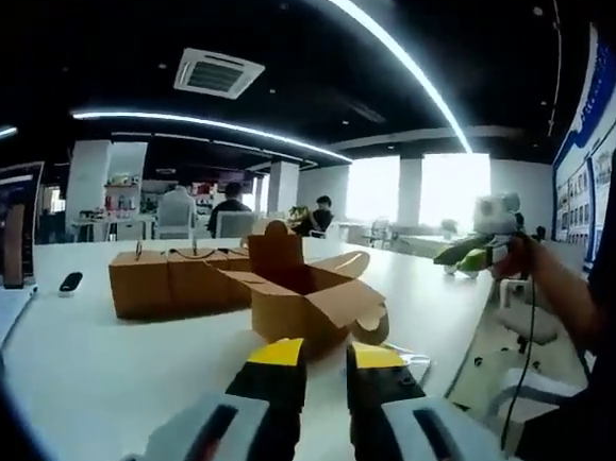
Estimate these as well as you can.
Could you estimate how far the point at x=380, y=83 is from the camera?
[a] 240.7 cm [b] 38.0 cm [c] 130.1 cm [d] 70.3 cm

a

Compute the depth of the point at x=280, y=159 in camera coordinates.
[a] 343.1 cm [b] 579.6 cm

b

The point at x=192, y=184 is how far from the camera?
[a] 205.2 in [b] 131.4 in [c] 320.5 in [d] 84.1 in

a

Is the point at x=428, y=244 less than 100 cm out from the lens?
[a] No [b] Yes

a

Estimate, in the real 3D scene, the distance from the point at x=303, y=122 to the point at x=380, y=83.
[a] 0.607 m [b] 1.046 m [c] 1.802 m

c

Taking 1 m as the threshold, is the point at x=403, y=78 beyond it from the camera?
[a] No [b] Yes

b

